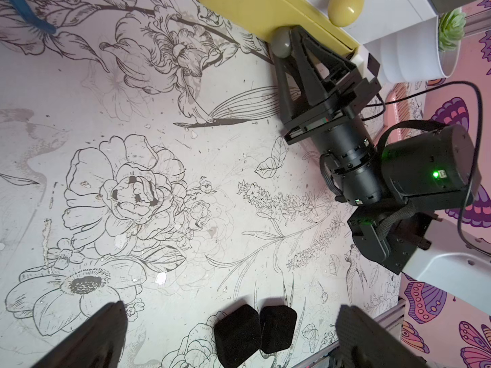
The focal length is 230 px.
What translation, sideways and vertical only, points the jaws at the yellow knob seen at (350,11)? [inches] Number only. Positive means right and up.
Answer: 3.9, 5.0
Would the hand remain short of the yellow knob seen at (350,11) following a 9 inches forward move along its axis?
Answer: No.
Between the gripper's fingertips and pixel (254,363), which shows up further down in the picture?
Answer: Pixel (254,363).
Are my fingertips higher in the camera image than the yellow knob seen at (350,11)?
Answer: No.
